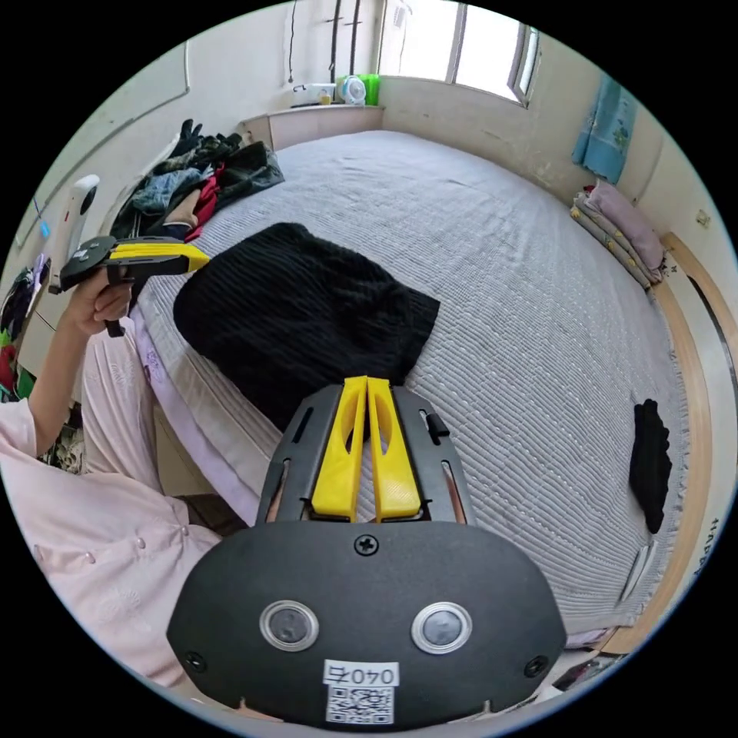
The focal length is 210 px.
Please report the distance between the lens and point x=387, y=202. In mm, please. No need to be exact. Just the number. 361
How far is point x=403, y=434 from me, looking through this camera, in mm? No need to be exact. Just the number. 83
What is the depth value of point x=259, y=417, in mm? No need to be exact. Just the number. 190
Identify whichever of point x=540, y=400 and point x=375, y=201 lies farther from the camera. point x=375, y=201
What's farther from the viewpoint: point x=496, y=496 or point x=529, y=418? point x=529, y=418
